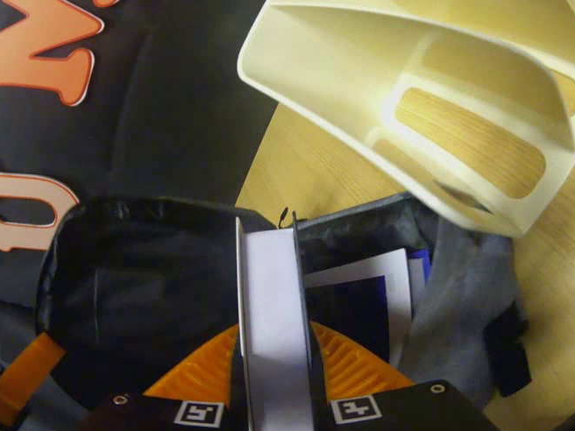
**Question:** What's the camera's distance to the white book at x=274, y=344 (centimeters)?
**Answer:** 11.8

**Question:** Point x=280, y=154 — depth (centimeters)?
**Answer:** 53.0

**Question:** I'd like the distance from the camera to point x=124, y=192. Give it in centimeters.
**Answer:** 51.6

